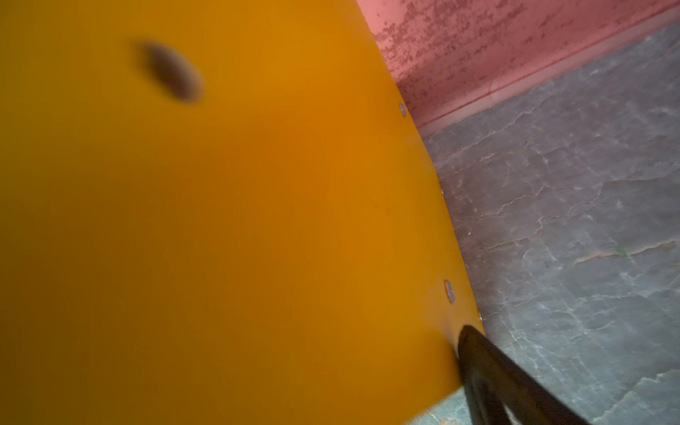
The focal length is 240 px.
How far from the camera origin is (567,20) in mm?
252

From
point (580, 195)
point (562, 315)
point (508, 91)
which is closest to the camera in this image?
point (562, 315)

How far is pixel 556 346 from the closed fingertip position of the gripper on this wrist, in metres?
0.20

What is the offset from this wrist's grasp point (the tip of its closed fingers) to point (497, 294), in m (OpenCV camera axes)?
(0.151, 0.026, 0.126)

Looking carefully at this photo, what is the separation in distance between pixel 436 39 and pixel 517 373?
29.7 cm

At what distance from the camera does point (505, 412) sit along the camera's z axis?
0.249 ft

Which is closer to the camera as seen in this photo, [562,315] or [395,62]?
[562,315]

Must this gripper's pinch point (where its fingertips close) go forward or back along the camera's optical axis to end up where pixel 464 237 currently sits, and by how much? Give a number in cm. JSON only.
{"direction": "forward", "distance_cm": 16.1}

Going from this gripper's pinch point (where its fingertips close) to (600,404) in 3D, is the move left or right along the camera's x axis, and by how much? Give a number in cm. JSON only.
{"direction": "right", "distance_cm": 18.5}

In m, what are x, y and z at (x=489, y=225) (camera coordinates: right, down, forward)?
(0.159, 0.018, 0.246)

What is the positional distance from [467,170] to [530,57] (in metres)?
0.15

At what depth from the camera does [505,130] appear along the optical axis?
0.27m

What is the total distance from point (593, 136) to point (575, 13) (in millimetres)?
128

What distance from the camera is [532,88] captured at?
0.903 ft

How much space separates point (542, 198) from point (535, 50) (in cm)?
17.4

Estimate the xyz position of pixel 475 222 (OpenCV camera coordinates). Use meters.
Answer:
(0.149, 0.016, 0.254)

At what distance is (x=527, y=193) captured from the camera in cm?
23.8

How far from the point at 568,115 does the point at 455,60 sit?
12.8 cm

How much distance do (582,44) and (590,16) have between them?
28 mm

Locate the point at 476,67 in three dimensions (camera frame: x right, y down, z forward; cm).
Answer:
(17.2, -15.9, 29.1)

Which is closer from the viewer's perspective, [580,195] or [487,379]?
[487,379]

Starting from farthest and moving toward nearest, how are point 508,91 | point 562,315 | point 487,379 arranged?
point 508,91 → point 562,315 → point 487,379

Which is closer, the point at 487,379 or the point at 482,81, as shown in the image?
the point at 487,379

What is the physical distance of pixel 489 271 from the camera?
0.23 m

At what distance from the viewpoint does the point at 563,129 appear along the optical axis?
0.793 ft

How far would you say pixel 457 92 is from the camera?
0.32 metres

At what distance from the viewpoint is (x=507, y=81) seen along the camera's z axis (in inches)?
12.10
